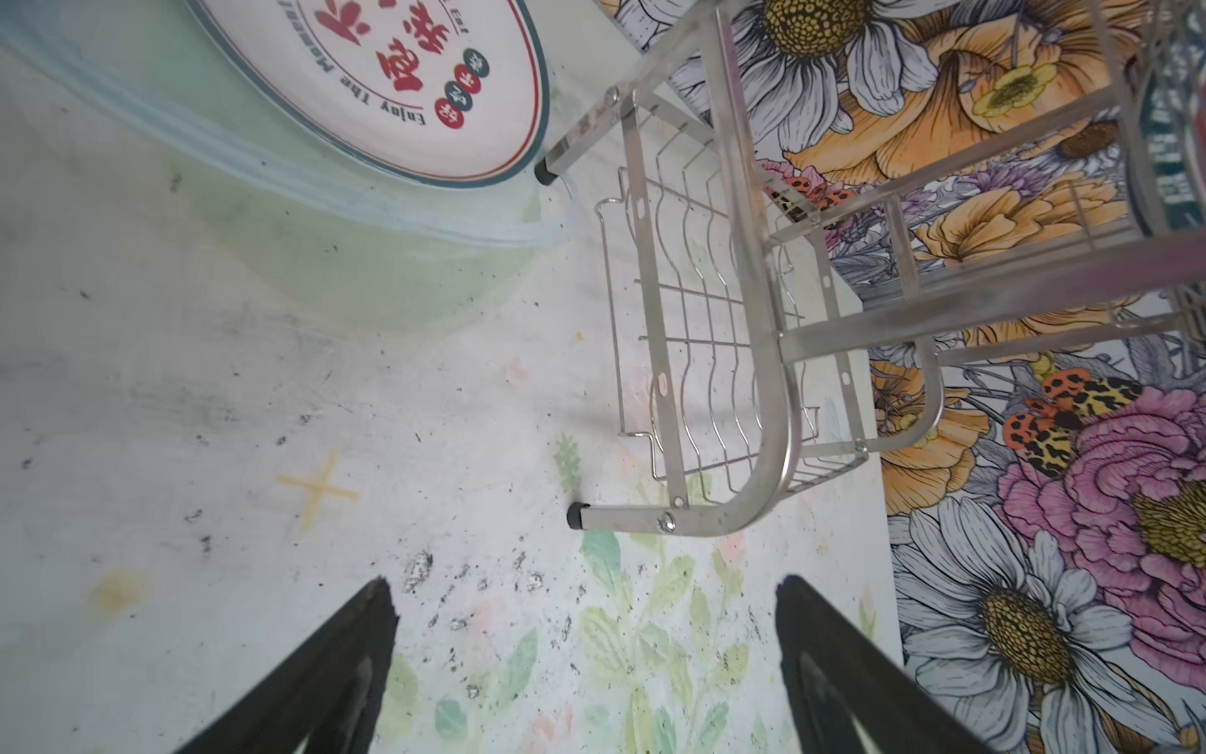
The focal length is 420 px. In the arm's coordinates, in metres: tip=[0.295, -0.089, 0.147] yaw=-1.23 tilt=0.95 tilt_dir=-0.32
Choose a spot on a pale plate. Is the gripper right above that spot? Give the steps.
Pale plate: at (416, 82)
Going straight down, the gripper lands at: (396, 534)
Error right in the image ≈ -0.009 m (measured in the arm's xy plane; from this camera angle, the point appears right of the landing spot)
Error up in the image ≈ 0.242 m
Image right, in the arm's axes = (cos(yaw), sin(yaw)) = (cos(-1.23), sin(-1.23)) = (0.334, -0.942)
Image up, in the arm's axes = (-sin(yaw), cos(yaw)) = (0.942, 0.334)
Move = error right × image right + error up × image up = -0.009 × (0.334, -0.942) + 0.242 × (0.942, 0.334) = (0.225, 0.089) m
Target = tip + move = (0.295, -0.089) + (0.225, 0.089) = (0.520, 0.000) m
Distance to move = √(0.225² + 0.089²) = 0.242 m
Lined up (within 0.02 m)? 0.242 ≥ 0.02, so no
